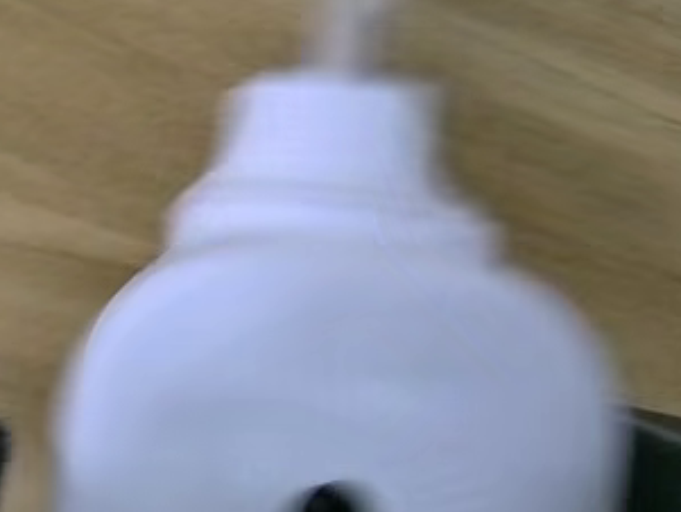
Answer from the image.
Pixel (254,53) appears at a camera distance of 11.5 cm.
Pixel (569,21) appears at a camera distance of 12.2 cm.
Pixel (435,263) appears at a camera distance of 8.8 cm.
Pixel (569,130) appears at a camera distance of 12.3 cm.
Pixel (145,44) appears at a camera distance of 11.4 cm.
